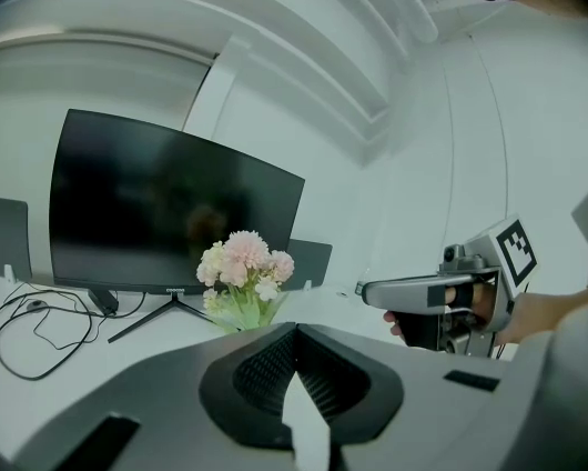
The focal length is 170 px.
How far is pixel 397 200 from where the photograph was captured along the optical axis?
36.06 inches

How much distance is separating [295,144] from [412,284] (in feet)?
2.472

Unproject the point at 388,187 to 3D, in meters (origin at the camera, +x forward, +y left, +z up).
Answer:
(0.962, -0.598, 0.312)

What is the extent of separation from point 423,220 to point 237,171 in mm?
951

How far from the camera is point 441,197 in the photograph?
732mm

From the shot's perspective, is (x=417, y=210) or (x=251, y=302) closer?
(x=251, y=302)

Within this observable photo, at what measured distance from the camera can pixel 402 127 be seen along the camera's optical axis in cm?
90.4

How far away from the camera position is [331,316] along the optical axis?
2.013 feet

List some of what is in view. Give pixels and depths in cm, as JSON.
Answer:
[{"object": "flowers", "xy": [243, 268], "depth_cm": 21.0}]

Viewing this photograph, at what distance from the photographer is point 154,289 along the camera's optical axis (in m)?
0.315

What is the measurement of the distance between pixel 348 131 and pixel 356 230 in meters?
0.632

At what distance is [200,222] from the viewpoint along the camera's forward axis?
354 mm

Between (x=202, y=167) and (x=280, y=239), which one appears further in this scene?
(x=280, y=239)

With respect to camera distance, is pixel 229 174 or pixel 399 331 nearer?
pixel 399 331

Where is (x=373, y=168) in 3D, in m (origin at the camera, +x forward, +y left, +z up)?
(1.034, -0.533, 0.459)

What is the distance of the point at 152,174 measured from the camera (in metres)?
0.269

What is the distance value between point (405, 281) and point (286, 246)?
41.3cm

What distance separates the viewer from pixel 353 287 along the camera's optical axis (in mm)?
1031
